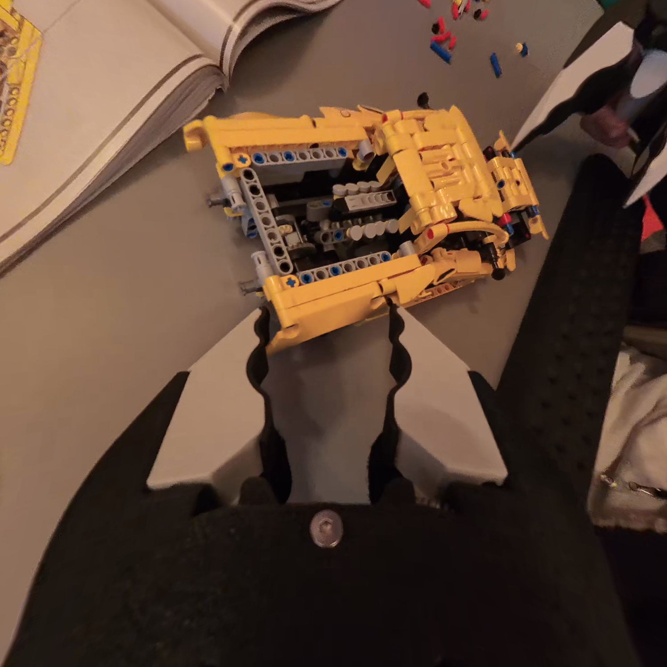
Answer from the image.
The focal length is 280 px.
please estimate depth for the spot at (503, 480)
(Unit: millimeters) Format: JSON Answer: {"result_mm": 61}
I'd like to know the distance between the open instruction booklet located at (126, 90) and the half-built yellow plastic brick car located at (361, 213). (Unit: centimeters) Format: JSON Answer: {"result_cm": 13.4}
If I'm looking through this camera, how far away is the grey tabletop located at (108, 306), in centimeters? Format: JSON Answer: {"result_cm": 14.0}
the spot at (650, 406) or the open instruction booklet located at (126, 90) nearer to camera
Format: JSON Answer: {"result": "open instruction booklet located at (126, 90)"}
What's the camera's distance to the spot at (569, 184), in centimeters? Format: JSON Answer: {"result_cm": 31.8}
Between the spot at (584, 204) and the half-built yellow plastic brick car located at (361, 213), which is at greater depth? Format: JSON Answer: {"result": "spot at (584, 204)"}
